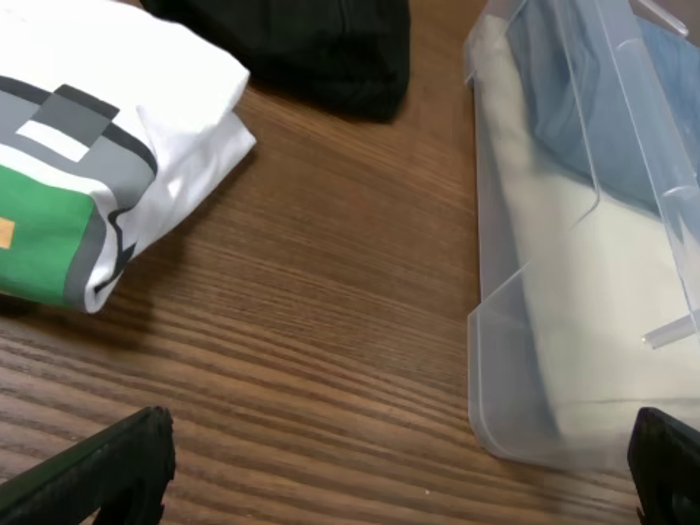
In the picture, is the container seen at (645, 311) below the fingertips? No
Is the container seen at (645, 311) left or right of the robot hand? Right
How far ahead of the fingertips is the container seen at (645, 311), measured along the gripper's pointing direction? 6.2 centimetres
